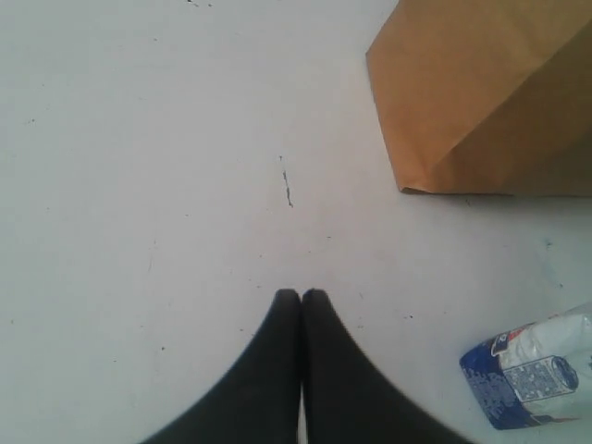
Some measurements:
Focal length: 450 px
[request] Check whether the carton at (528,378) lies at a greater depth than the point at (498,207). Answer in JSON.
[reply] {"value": false}
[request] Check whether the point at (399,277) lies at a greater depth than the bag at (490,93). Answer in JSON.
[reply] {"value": true}
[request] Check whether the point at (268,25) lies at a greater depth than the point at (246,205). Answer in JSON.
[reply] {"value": true}
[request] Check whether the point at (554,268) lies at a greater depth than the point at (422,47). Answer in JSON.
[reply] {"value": true}
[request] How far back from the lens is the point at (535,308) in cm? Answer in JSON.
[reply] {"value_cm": 32.1}
